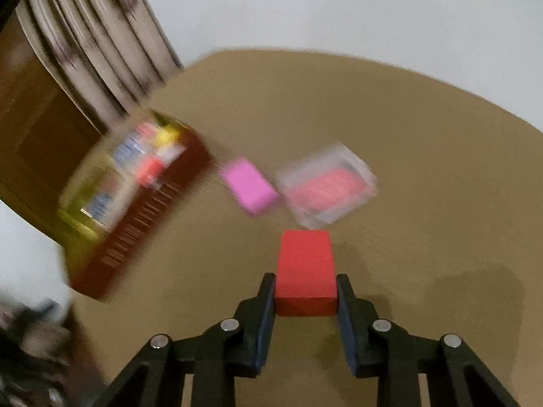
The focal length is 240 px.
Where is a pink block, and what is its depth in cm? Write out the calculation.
Location: (252, 190)
Edge pixels: (234, 195), (261, 174)
Apparent size = √((261 - 234)² + (195 - 174)²) = 34 px
Actual size ≈ 3.2 cm
Distance from the camera = focal length · actual size / apparent size = 240 · 3.2 / 34 = 22.6 cm
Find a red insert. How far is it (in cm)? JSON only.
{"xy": [305, 288], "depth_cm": 11.0}
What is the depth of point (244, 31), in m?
0.45
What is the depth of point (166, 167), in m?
0.22
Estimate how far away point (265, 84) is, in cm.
35.2
